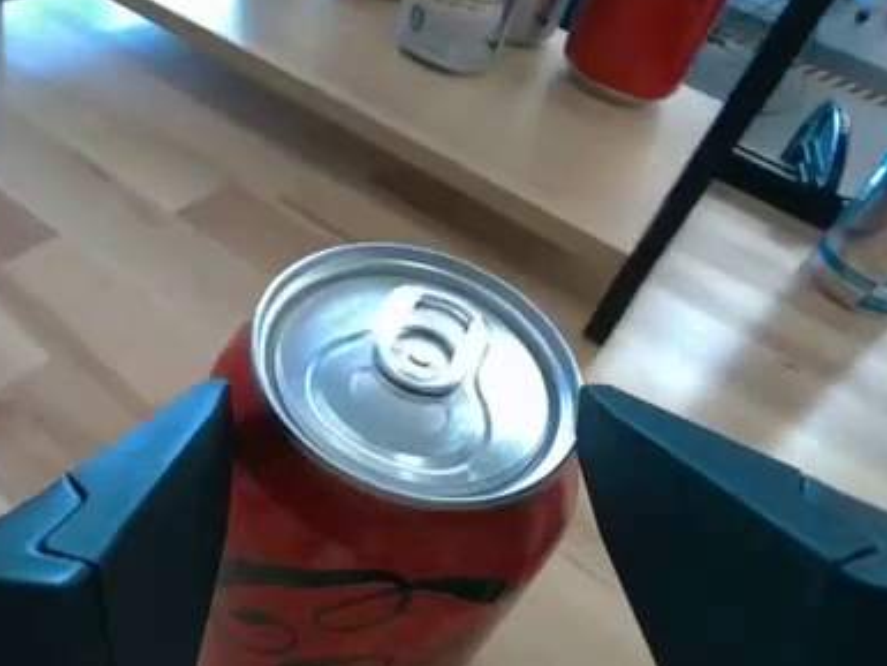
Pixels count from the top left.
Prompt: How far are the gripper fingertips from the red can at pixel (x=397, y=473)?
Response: around 0.6 in

